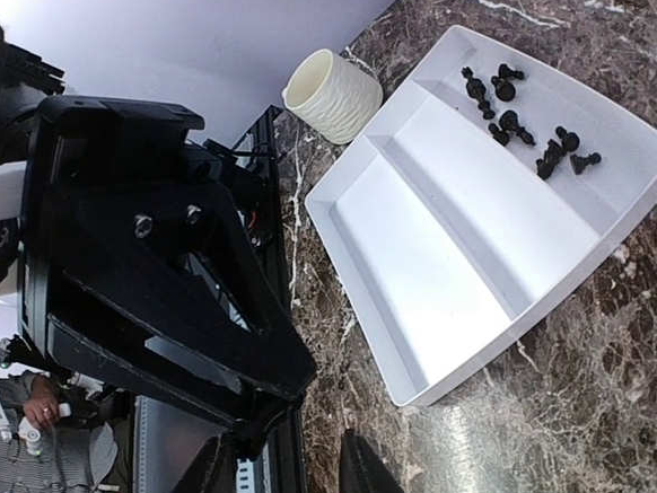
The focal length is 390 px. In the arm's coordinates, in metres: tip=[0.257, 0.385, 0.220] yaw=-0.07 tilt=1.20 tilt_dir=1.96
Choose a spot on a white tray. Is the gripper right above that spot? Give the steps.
White tray: pixel (465, 244)
Where the gripper would land: (519, 436)
Error right in the picture ≈ -0.010 m
Error up in the picture ≈ 0.157 m
Picture right, in the arm's axes = (cos(yaw), sin(yaw)) = (cos(-0.07), sin(-0.07)) = (0.998, -0.070)
Picture up, in the arm's axes = (-sin(yaw), cos(yaw)) = (0.070, 0.998)
Move = error right * picture right + error up * picture up = -0.010 * (0.998, -0.070) + 0.157 * (0.070, 0.998) = (0.001, 0.157) m
New position = tip + move = (0.257, 0.385) + (0.001, 0.157) = (0.258, 0.542) m
Length of the move = sqrt(0.001^2 + 0.157^2) = 0.157 m
Lined up (within 0.02 m)? 0.157 >= 0.02, so no
